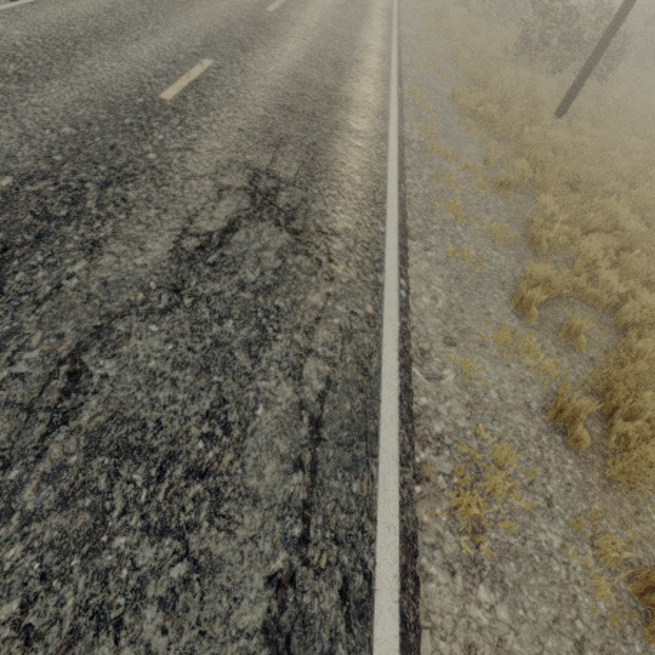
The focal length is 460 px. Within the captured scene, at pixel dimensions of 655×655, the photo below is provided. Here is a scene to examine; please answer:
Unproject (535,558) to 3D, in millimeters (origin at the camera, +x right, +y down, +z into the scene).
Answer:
(1579, 1730, 3544)

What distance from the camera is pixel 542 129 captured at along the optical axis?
1057cm

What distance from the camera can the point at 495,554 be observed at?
11.5 feet

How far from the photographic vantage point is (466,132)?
9899 millimetres

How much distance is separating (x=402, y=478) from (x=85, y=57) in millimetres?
7740

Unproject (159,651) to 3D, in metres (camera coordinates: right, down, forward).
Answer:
(-0.85, 1.63, 2.48)

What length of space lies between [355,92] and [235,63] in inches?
97.5

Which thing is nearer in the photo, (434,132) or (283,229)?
(283,229)

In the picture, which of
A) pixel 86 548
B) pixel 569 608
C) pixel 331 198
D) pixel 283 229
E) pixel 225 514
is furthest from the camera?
pixel 331 198

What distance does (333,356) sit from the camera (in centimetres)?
416

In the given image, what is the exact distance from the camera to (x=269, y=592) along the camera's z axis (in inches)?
110

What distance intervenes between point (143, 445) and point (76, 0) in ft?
33.2

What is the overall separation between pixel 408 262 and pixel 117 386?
368 cm

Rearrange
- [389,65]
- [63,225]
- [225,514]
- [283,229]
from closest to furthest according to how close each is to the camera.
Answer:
[225,514] < [63,225] < [283,229] < [389,65]

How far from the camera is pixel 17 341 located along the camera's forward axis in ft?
11.2

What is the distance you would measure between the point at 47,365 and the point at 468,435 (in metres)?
3.44

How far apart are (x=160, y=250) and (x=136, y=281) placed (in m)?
0.48

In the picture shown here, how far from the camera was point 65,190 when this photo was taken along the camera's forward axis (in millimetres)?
4668

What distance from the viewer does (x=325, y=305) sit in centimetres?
458

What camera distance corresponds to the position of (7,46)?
6.72 meters

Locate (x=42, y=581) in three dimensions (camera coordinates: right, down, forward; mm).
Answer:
(-1481, 1308, 2536)

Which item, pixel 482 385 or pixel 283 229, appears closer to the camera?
pixel 482 385

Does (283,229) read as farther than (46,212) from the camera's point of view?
Yes
